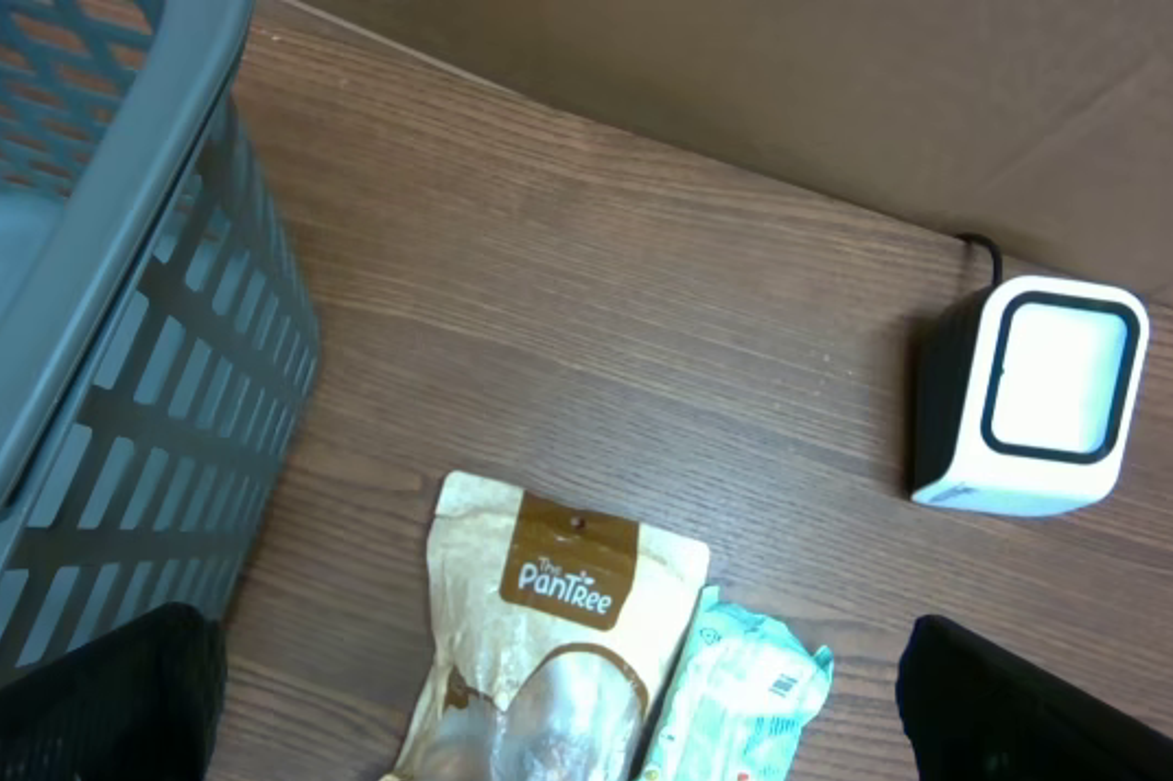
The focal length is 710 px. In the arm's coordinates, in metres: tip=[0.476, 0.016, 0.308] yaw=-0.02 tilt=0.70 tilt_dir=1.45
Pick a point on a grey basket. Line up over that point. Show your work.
Grey basket: pixel (88, 329)
Spot straight below the gripper: (505, 591)
Offset right in the picture ≈ -0.094 m
Offset up in the picture ≈ 0.058 m
Picture right, in the arm's axes = (cos(yaw), sin(yaw)) = (cos(-0.02), sin(-0.02)) = (1.000, -0.020)
Picture up, in the arm's axes = (-sin(yaw), cos(yaw)) = (0.020, 1.000)
Move = offset right · picture right + offset up · picture up = -0.094 · (1.000, -0.020) + 0.058 · (0.020, 1.000) = (-0.093, 0.060) m
Goal = tip + move = (0.476, 0.016) + (-0.093, 0.060) = (0.383, 0.076) m
Length of the move = √((-0.093)² + 0.060²) = 0.111 m
Lined up before the move (within 0.02 m)? 0.111 ≥ 0.02, so no
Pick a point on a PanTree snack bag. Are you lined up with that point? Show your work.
PanTree snack bag: pixel (565, 583)
Spot straight below the gripper: (505, 591)
Offset right in the picture ≈ 0.031 m
Offset up in the picture ≈ 0.004 m
Picture right, in the arm's axes = (cos(yaw), sin(yaw)) = (cos(-0.02), sin(-0.02)) = (1.000, -0.020)
Picture up, in the arm's axes = (-sin(yaw), cos(yaw)) = (0.020, 1.000)
Move = offset right · picture right + offset up · picture up = 0.031 · (1.000, -0.020) + 0.004 · (0.020, 1.000) = (0.031, 0.003) m
Goal = tip + move = (0.476, 0.016) + (0.031, 0.003) = (0.507, 0.019) m
Length of the move = √(0.031² + 0.003²) = 0.031 m
Lined up (within 0.02 m)? 0.031 ≥ 0.02, so no
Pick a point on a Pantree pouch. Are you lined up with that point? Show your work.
Pantree pouch: pixel (751, 685)
Spot straight below the gripper: (505, 591)
Offset right in the picture ≈ 0.131 m
Offset up in the picture ≈ -0.048 m
Picture right, in the arm's axes = (cos(yaw), sin(yaw)) = (cos(-0.02), sin(-0.02)) = (1.000, -0.020)
Picture up, in the arm's axes = (-sin(yaw), cos(yaw)) = (0.020, 1.000)
Move = offset right · picture right + offset up · picture up = 0.131 · (1.000, -0.020) + (-0.048) · (0.020, 1.000) = (0.130, -0.051) m
Goal = tip + move = (0.476, 0.016) + (0.130, -0.051) = (0.606, -0.035) m
Length of the move = √(0.130² + (-0.051)²) = 0.140 m
Lined up (within 0.02 m)? 0.140 ≥ 0.02, so no
